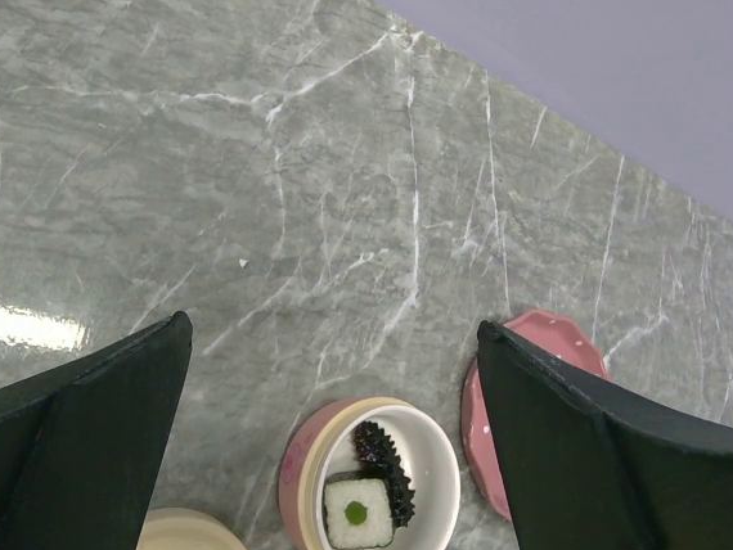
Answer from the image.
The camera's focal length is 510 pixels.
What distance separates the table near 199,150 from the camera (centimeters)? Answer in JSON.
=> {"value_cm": 34.1}
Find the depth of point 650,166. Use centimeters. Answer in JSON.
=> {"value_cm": 67.1}
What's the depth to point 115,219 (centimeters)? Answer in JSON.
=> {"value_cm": 30.4}
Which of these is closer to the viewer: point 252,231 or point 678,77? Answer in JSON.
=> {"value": "point 252,231"}
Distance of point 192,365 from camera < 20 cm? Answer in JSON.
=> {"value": false}
